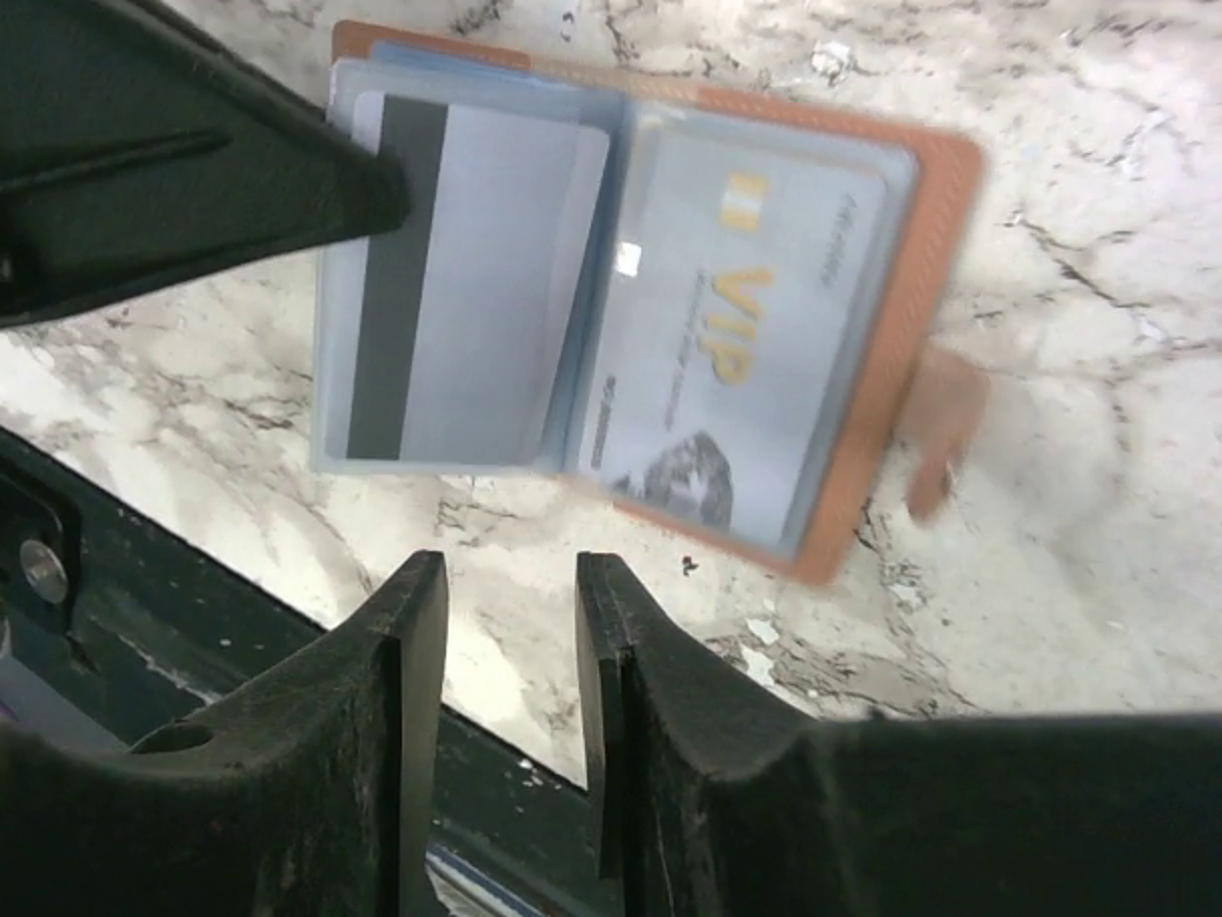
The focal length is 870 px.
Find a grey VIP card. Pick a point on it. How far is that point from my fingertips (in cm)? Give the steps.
Where the fingertips would meet: pixel (513, 570), depth ≈ 14.9 cm
Grey VIP card: pixel (750, 250), depth ≈ 18.9 cm
Forward = object depth − fingertip depth = 18.9 − 14.9 = 4.0 cm
Right of the fingertips ≈ 5.0 cm
Down from the fingertips ≈ -6.4 cm
Distance = √(forward² + right² + down²) = √(4.0² + 5.0² + (-6.4)²) = 9.1 cm
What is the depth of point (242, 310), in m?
0.28
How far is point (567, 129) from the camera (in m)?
0.19
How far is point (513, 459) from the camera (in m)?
0.22
